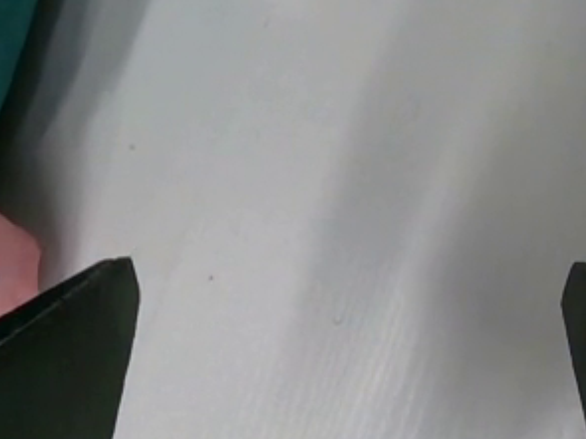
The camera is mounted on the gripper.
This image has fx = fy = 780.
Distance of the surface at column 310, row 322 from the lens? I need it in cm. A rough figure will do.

27

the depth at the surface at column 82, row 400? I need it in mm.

127

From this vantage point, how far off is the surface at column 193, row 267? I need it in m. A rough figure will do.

0.30

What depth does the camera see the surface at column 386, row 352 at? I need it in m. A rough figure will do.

0.26

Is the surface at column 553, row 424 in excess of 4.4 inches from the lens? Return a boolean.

True

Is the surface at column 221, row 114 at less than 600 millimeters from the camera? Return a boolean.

True

